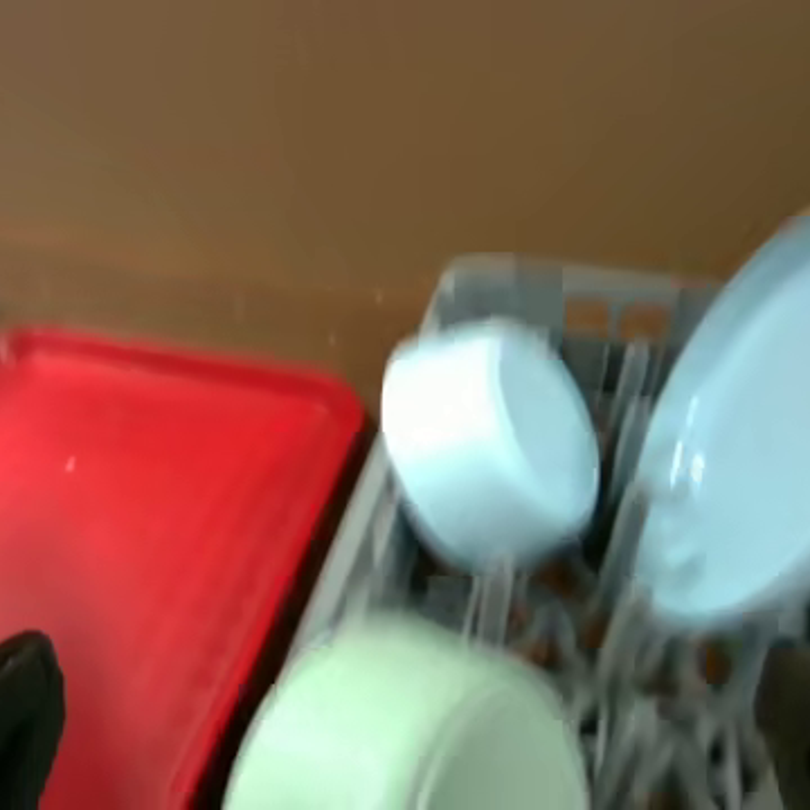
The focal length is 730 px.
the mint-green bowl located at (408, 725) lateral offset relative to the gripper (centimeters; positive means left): 0.1
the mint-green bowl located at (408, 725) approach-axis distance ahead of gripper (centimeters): 5.7
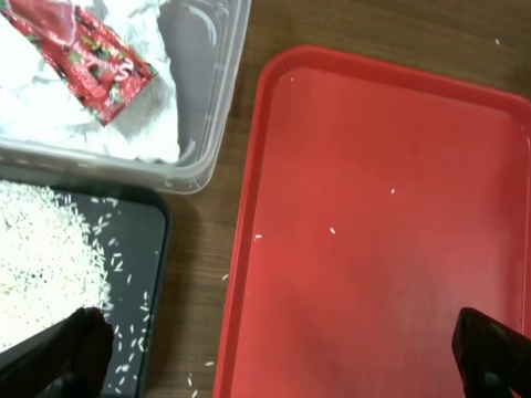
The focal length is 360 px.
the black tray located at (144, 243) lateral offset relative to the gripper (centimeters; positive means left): 11.0
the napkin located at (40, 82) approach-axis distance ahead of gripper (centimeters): 20.6
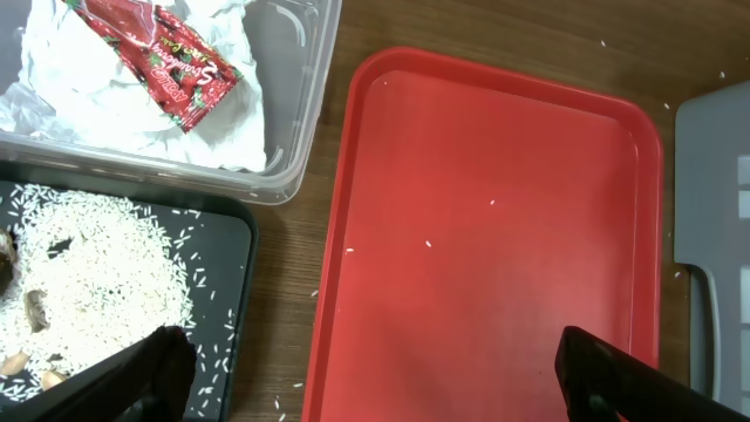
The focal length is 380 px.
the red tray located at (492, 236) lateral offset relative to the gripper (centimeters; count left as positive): -10.1
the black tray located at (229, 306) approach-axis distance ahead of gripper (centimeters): 15.1
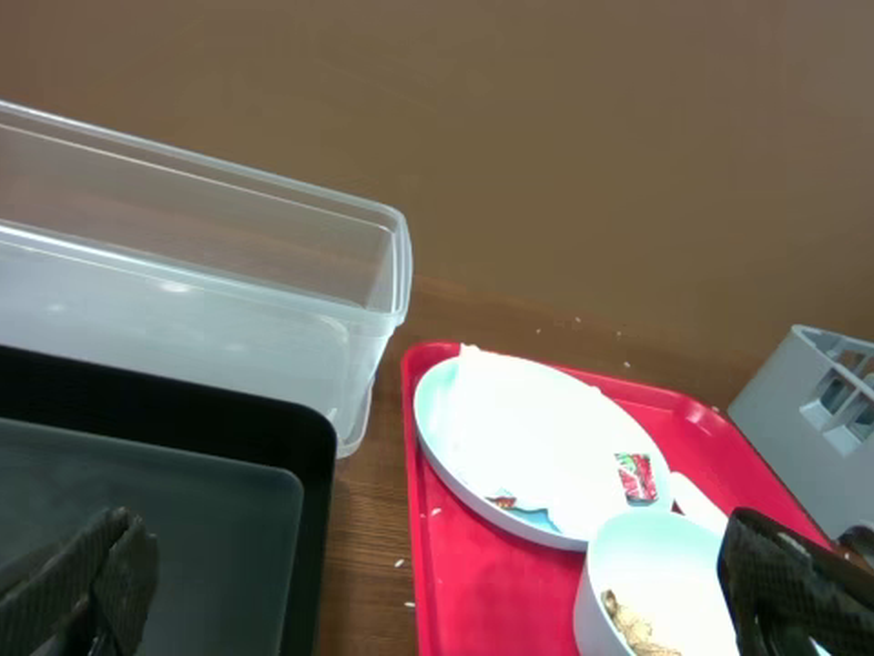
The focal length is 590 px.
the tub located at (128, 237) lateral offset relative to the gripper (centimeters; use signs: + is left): 23.9
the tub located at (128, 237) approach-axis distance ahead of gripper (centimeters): 36.6
